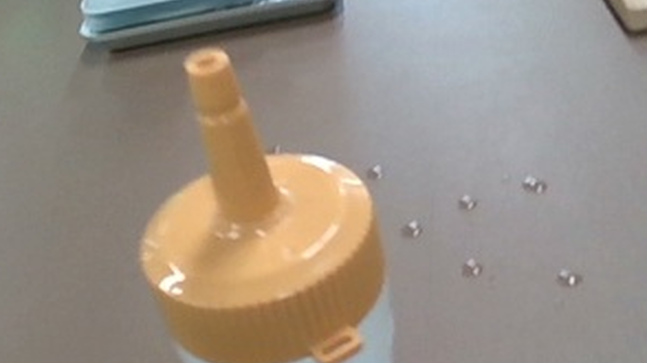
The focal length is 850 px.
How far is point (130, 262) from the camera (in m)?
0.443
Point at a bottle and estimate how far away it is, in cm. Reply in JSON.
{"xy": [262, 256], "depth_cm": 17.2}
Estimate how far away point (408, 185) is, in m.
0.451
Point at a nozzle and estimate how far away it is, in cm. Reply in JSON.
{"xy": [243, 183], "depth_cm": 17.5}
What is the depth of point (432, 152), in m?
0.471
